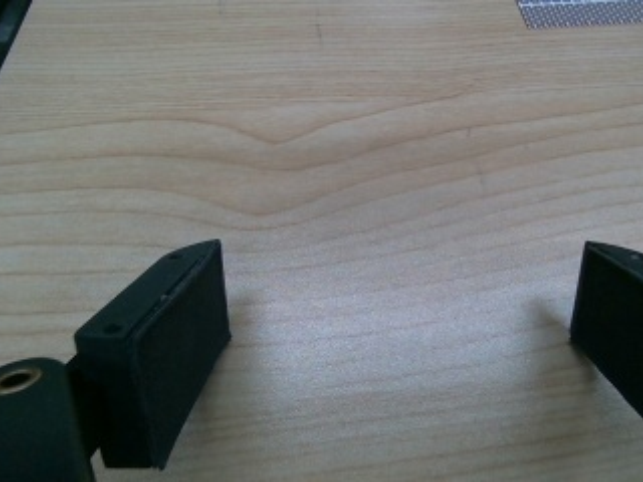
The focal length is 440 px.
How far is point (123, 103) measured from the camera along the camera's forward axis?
0.474 ft

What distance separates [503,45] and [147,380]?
0.488ft

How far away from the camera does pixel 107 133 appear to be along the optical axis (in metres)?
0.139

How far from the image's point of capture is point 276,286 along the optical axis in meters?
0.112

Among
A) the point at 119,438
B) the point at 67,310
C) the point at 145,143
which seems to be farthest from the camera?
the point at 145,143

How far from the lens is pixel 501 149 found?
12.6cm

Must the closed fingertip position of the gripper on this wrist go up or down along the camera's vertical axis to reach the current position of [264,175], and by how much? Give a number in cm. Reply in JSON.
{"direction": "up", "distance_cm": 2.6}

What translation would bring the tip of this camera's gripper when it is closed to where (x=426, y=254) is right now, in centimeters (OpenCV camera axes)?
(0.7, -0.4, 0.0)

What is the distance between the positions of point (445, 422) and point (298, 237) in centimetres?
5.8

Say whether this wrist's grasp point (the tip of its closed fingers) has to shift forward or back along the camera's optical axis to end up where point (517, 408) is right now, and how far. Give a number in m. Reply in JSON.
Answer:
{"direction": "back", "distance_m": 0.019}

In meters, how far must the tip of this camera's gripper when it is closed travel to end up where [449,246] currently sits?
0.015

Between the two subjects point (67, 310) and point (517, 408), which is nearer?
point (517, 408)

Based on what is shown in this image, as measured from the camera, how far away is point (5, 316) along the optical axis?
0.114 metres

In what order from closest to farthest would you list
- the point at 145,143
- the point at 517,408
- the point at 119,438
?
1. the point at 119,438
2. the point at 517,408
3. the point at 145,143

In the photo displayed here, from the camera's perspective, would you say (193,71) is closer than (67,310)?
No

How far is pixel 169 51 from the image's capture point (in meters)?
0.155

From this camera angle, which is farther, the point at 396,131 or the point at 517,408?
the point at 396,131

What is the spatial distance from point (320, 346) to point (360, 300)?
15 mm

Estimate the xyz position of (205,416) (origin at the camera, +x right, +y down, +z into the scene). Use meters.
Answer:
(-0.025, 0.039, 0.099)

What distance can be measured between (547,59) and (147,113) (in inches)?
5.23

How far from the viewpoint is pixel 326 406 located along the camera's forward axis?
97 millimetres

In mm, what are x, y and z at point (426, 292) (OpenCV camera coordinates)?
(27, 13, 108)

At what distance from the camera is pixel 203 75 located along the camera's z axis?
0.148 meters

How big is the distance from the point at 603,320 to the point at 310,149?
0.290ft

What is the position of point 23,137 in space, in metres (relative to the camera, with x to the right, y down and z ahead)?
(-0.090, -0.032, 0.141)

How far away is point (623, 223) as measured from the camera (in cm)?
11.1
